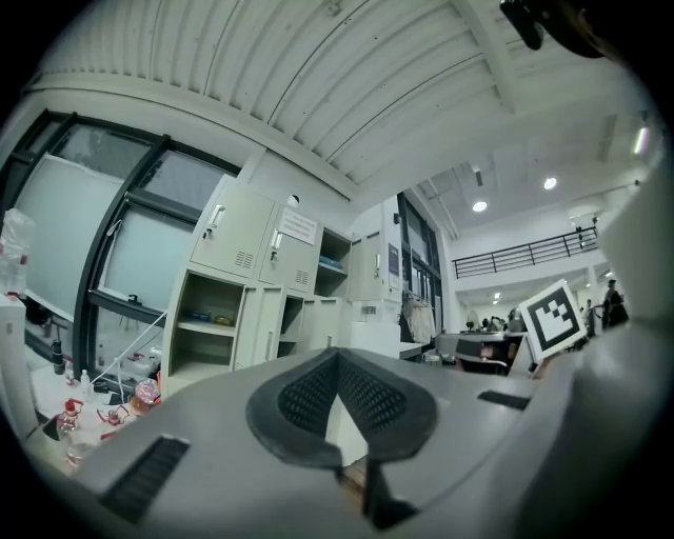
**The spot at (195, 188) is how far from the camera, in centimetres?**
That's 111.5 centimetres.

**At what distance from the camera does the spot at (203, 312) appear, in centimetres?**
I'd estimate 76.0 centimetres.

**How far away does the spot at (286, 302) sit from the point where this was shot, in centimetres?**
Its depth is about 94.1 centimetres.

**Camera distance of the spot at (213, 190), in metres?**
Maybe 1.228 metres.

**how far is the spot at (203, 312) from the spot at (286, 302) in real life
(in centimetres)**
Roughly 50.8 centimetres.

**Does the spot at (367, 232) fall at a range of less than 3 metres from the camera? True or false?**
true

